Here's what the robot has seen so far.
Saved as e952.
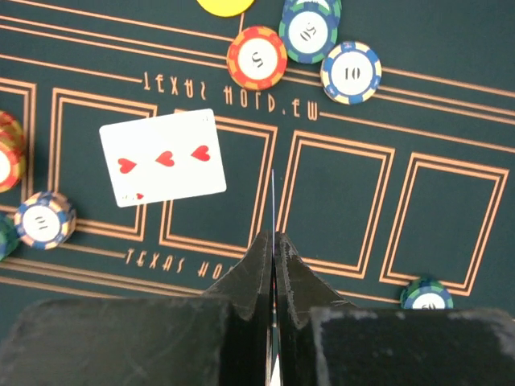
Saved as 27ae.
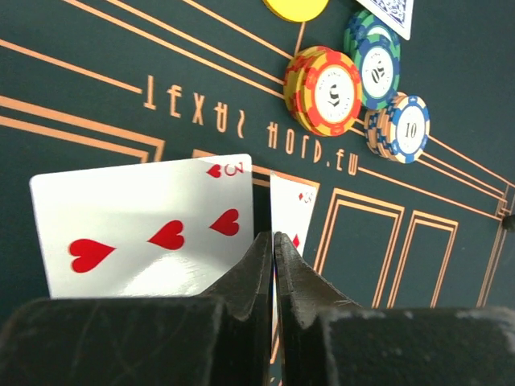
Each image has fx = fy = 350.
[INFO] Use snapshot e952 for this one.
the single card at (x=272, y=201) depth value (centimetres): 27.3
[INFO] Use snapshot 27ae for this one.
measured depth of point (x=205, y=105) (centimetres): 15.0
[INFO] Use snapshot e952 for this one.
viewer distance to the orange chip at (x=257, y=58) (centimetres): 24.0
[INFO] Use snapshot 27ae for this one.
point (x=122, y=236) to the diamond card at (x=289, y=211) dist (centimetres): 8.2
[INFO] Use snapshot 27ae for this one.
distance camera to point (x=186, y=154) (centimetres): 15.0
